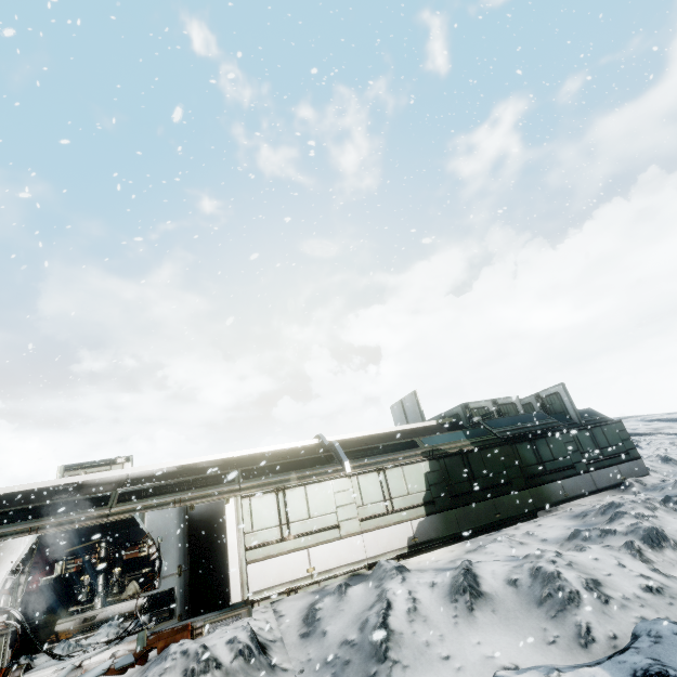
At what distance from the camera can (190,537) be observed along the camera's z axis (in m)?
9.86

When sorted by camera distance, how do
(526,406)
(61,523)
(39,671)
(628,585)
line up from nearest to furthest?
(628,585) < (39,671) < (61,523) < (526,406)

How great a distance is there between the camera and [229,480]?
15.7m

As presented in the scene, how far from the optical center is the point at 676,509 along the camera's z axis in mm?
11310

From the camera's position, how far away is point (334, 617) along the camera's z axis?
7704 mm

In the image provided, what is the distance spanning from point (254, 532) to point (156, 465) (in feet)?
17.1

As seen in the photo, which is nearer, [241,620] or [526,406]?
[241,620]

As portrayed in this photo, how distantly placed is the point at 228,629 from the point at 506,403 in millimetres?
15392

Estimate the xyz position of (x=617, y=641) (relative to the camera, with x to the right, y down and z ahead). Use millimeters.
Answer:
(4689, 5133, 5728)

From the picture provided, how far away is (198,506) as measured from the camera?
10271 millimetres

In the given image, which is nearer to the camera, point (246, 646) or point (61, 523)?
point (246, 646)

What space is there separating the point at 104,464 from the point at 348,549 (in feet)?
36.4

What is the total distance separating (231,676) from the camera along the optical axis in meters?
6.16

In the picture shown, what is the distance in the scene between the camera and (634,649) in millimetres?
5302

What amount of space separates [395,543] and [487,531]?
3.67 metres

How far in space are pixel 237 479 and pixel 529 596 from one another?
8537mm

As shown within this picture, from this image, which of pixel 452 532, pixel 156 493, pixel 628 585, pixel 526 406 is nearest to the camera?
pixel 628 585

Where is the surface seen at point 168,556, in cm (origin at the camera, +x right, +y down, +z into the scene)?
(-451, 587, 915)

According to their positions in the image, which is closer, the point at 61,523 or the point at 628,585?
the point at 628,585

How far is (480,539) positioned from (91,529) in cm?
1582

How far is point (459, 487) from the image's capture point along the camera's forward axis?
12.8 m

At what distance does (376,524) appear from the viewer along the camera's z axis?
11.4 m

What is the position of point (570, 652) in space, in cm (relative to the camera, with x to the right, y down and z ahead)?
(390, 533, 574)
